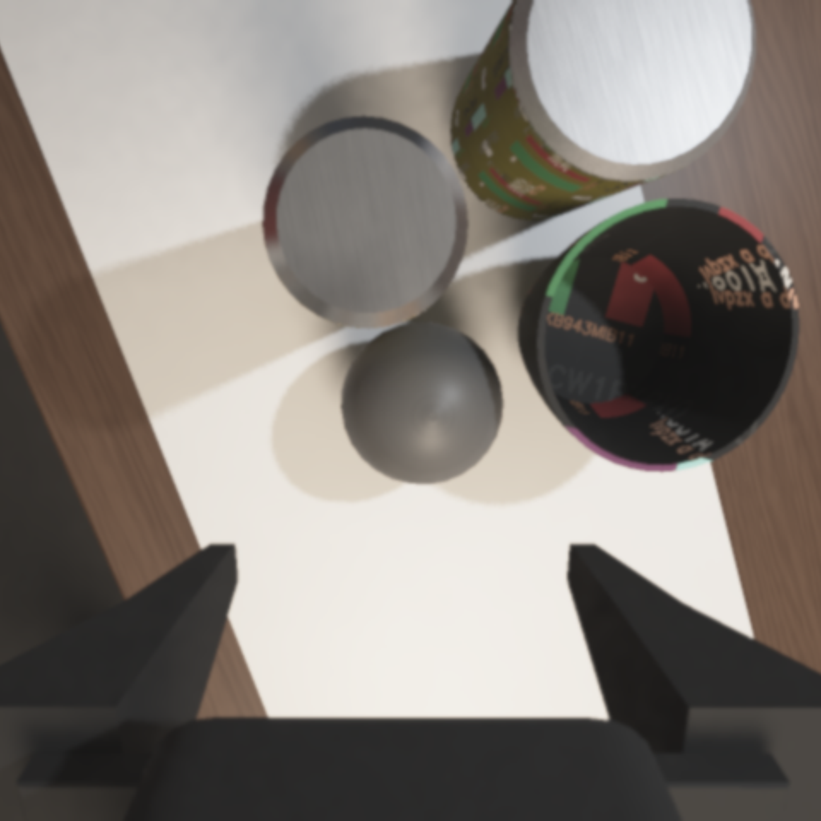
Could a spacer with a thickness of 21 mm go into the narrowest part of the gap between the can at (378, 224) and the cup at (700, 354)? yep
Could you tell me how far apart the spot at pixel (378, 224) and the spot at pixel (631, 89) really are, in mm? 88
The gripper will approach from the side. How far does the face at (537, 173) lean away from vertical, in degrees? 0
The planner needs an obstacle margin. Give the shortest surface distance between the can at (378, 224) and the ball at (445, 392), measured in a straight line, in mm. 7
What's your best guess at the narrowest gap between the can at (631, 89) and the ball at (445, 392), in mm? 55
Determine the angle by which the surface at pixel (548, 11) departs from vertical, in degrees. 90
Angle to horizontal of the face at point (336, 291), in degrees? 0
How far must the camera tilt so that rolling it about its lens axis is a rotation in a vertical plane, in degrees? 79
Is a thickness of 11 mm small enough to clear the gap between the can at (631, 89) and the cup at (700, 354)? nope
